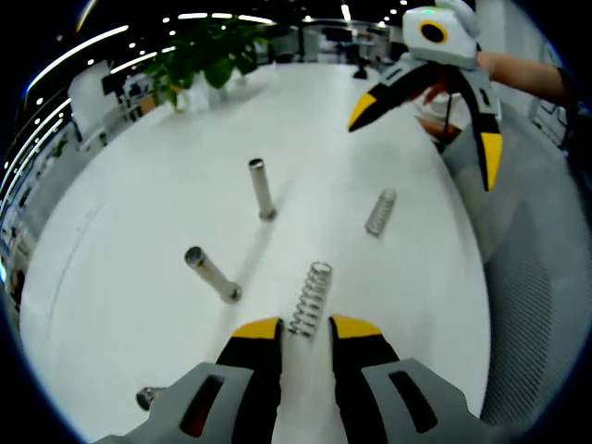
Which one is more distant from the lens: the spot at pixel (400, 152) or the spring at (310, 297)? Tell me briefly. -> That would be the spot at pixel (400, 152).
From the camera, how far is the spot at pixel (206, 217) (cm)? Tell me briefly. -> Roughly 18.0 cm.
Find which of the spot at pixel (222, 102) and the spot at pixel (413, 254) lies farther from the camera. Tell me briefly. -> The spot at pixel (222, 102) is further away.
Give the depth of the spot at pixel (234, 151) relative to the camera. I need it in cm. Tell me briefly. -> Somewhere near 25.9 cm.
